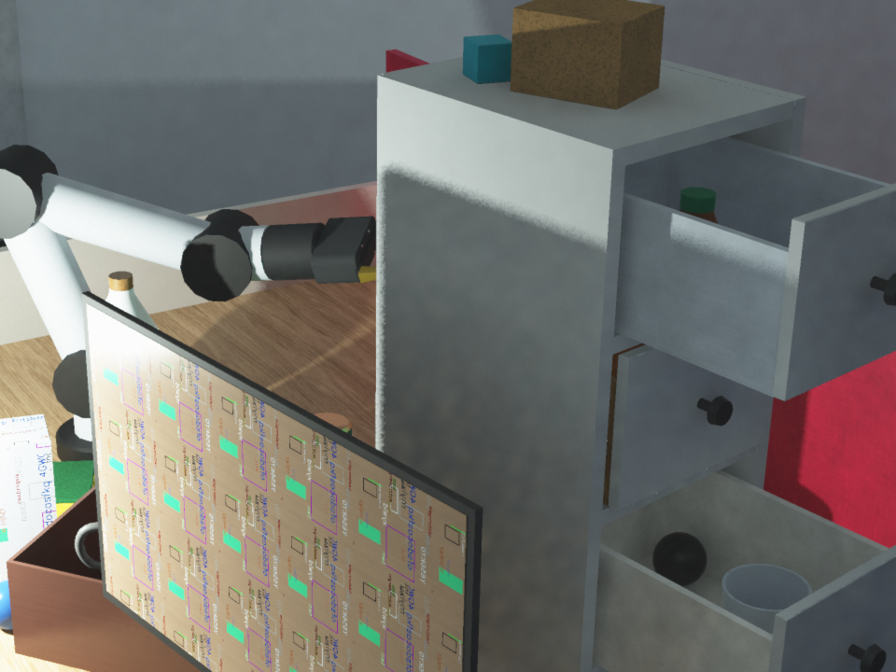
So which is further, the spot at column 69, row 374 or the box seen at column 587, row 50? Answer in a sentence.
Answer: Of the two, the spot at column 69, row 374 and the box seen at column 587, row 50, the farther is the spot at column 69, row 374.
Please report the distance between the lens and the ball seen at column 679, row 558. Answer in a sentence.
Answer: The range from the camera to the ball seen at column 679, row 558 is 5.4 feet.
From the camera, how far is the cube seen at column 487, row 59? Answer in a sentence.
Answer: The z-distance from the camera to the cube seen at column 487, row 59 is 5.0 feet.
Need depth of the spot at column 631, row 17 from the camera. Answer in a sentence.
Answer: The picture puts the spot at column 631, row 17 at a depth of 4.8 feet.
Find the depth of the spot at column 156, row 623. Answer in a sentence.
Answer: The spot at column 156, row 623 is at a depth of 5.6 feet.
